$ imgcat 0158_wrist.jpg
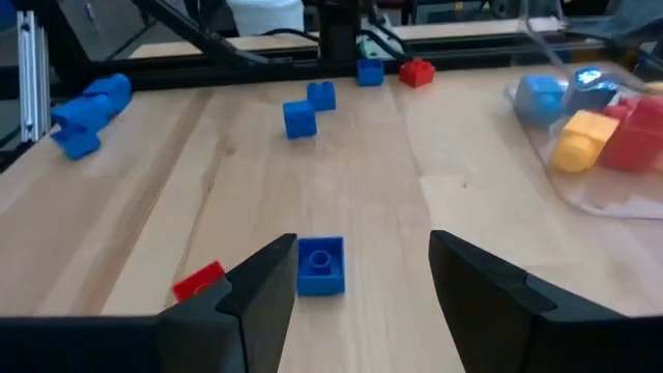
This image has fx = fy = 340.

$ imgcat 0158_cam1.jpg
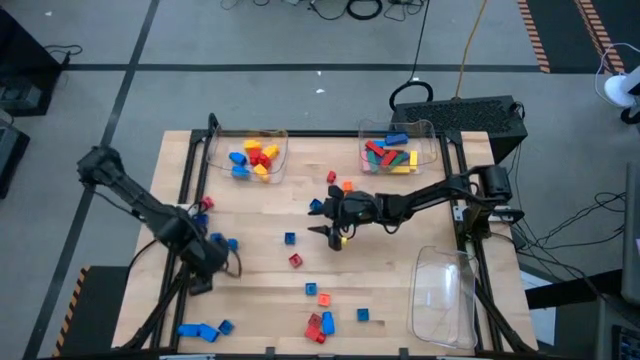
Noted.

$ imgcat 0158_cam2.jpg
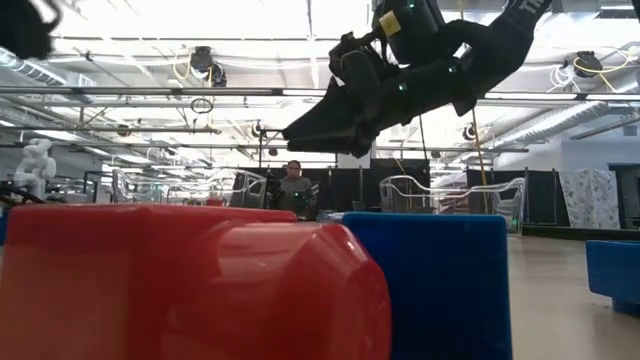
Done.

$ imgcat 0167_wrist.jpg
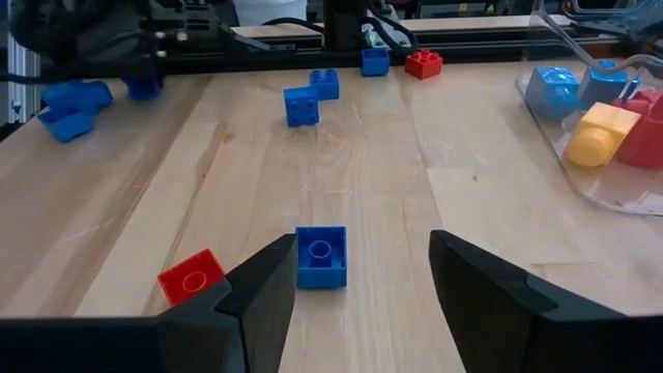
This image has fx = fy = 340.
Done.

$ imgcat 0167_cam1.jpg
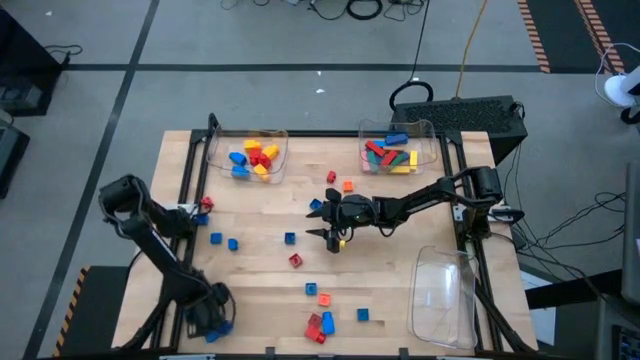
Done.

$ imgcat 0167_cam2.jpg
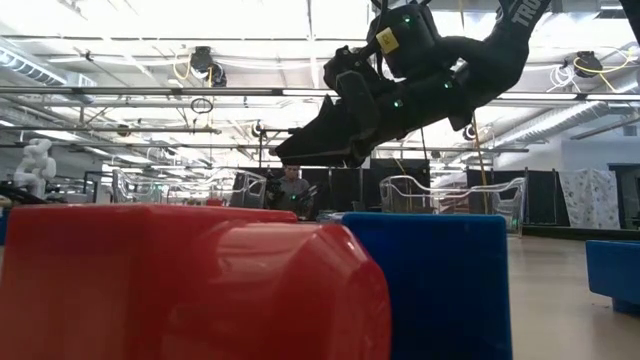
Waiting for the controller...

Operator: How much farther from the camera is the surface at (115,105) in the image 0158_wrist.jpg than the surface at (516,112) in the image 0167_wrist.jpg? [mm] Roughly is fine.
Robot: 67 mm
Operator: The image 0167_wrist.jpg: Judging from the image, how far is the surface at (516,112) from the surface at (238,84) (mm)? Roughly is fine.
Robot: 321 mm
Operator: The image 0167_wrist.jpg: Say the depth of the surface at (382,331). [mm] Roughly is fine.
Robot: 185 mm
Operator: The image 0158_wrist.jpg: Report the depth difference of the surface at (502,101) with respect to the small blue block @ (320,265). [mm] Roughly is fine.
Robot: 177 mm
